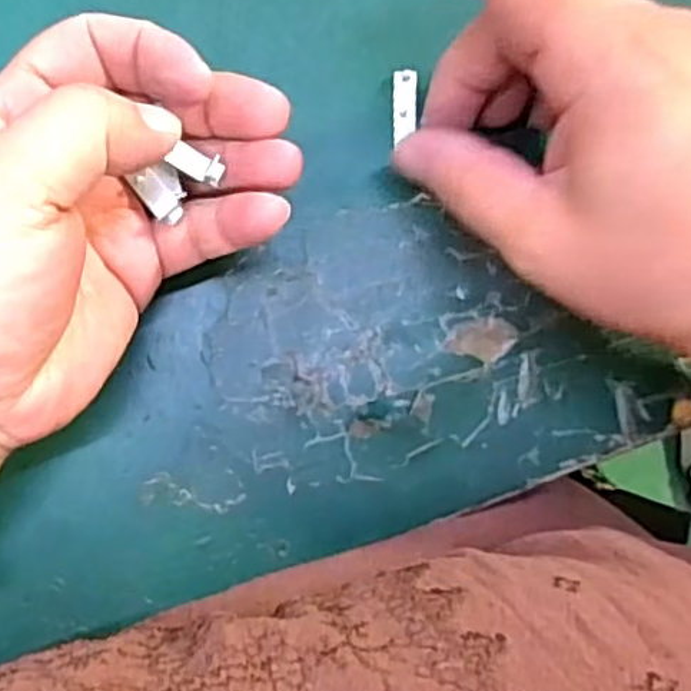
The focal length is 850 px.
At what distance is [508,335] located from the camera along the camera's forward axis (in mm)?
278

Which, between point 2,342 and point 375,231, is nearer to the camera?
point 2,342

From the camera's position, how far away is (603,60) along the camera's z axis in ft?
0.67

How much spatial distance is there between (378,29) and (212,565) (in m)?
0.18

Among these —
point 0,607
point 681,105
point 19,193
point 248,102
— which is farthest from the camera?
point 0,607

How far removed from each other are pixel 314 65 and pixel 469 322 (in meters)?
0.10

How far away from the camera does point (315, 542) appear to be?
0.878 ft

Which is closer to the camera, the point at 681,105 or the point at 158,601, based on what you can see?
the point at 681,105

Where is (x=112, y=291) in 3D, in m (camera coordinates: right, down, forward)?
(-0.065, -0.015, 0.228)

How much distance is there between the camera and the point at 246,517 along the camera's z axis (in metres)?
0.26

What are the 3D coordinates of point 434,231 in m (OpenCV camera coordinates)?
(0.027, -0.036, 0.278)

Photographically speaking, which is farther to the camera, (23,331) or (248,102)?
(248,102)

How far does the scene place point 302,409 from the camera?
269 mm

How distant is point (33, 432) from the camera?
0.691ft

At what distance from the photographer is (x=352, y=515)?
27.0 centimetres

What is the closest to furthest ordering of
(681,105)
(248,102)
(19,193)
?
1. (19,193)
2. (681,105)
3. (248,102)

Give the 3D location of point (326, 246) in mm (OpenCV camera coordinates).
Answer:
(-7, -31, 274)

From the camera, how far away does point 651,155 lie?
8.05 inches

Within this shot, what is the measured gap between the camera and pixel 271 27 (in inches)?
10.89

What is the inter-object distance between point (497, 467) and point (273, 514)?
7.2cm

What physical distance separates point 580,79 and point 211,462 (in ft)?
0.49

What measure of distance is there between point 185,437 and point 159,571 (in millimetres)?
43

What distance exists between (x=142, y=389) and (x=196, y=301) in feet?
0.11
